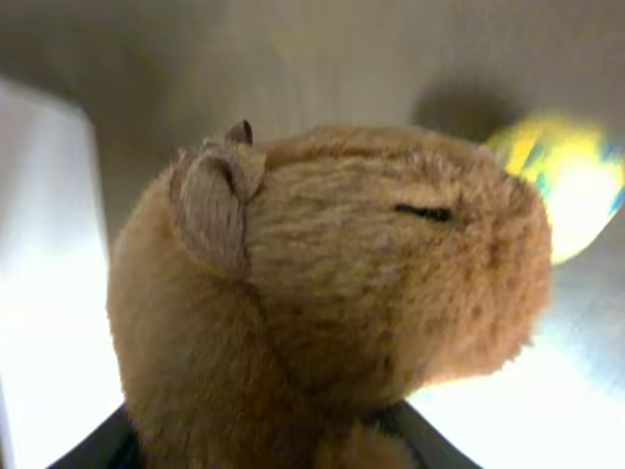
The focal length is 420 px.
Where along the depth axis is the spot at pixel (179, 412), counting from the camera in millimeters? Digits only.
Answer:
63
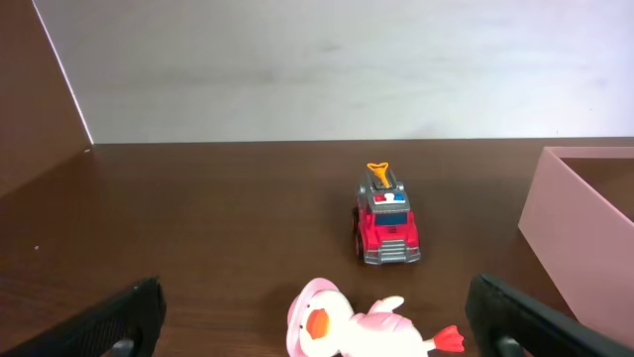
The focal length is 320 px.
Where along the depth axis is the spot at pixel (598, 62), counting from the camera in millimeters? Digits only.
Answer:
519
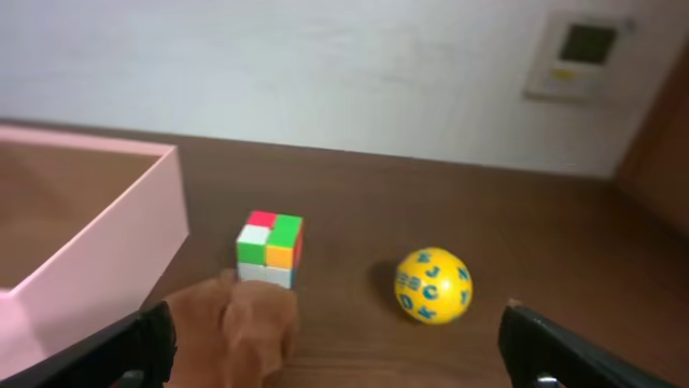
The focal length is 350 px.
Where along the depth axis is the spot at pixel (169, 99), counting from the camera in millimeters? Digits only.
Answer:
580
